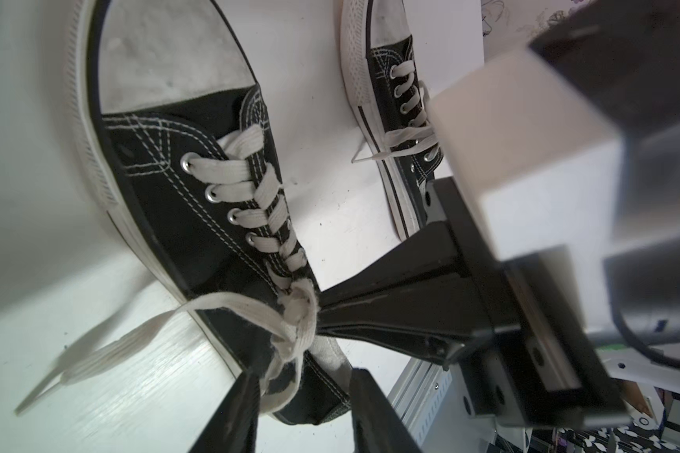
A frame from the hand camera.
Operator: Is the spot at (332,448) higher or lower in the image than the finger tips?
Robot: In the image, the spot at (332,448) appears lower than the finger tips.
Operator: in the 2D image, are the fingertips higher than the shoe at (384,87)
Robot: No.
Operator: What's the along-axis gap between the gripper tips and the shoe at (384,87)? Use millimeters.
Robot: Projected onto the approach axis, the distance from the fingertips to the shoe at (384,87) comes to 186 mm.
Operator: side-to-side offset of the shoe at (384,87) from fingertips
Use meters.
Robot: The off-center distance of the shoe at (384,87) from the gripper centerline is 0.064 m to the right.
